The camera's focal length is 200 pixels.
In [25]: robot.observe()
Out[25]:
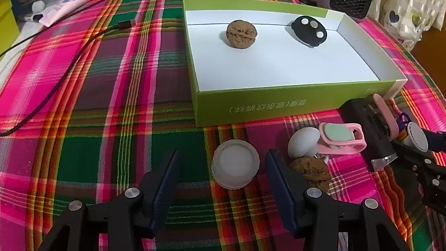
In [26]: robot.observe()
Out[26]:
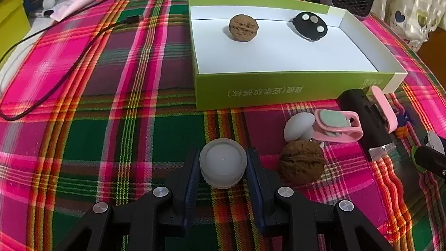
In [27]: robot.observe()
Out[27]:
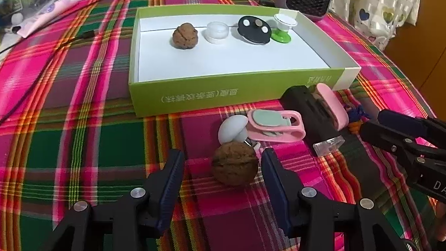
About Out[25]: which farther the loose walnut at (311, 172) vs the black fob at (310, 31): The black fob
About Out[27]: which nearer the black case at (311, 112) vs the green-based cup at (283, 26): The black case
